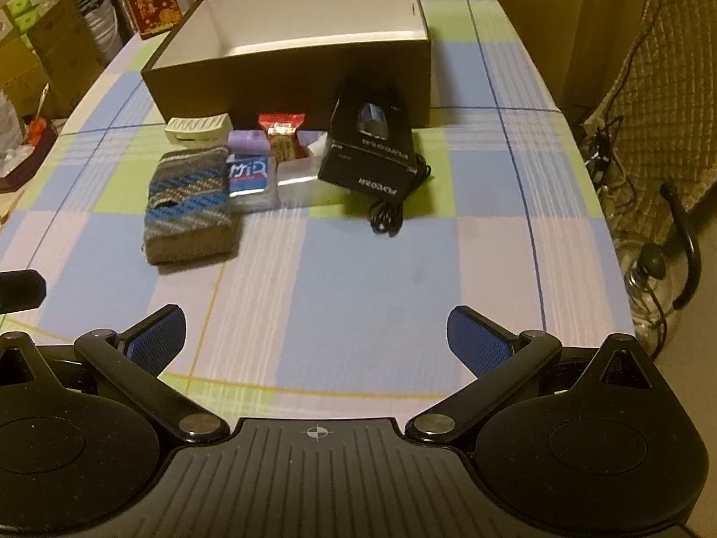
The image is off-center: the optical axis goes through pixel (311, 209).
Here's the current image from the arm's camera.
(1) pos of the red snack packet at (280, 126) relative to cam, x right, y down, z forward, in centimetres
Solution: -3.9, -9.2, 42.1
